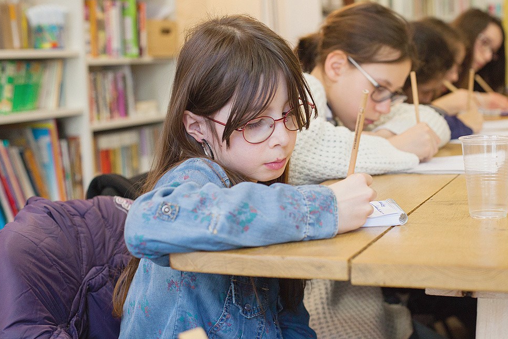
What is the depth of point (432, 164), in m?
1.498
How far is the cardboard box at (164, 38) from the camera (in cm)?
308.2
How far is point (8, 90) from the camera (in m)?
2.438
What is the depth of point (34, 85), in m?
2.553
